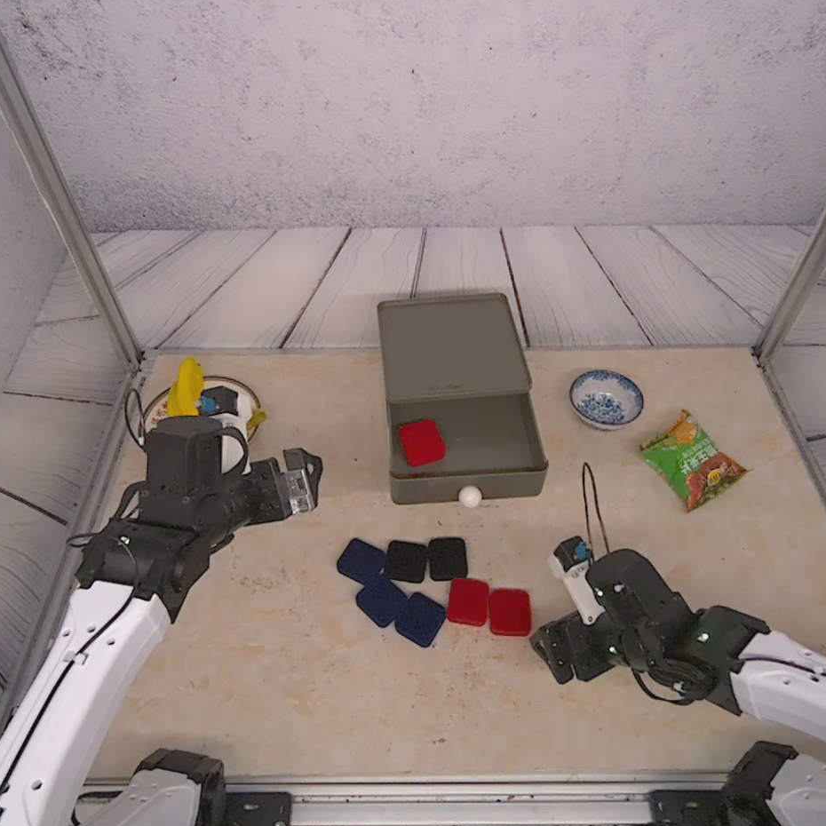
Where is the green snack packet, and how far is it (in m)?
(686, 456), 1.012 m
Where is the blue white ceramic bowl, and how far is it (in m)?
(607, 401), 1.138 m
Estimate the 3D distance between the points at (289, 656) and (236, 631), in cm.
8.2
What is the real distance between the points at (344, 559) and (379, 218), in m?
0.53
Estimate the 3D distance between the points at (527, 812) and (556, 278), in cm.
79.5
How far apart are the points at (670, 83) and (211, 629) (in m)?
0.96
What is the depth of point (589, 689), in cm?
85.3
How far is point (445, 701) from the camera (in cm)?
84.2
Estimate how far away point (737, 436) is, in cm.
111.1
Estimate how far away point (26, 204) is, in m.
0.96
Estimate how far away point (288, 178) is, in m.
1.02
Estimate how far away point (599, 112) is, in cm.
94.0
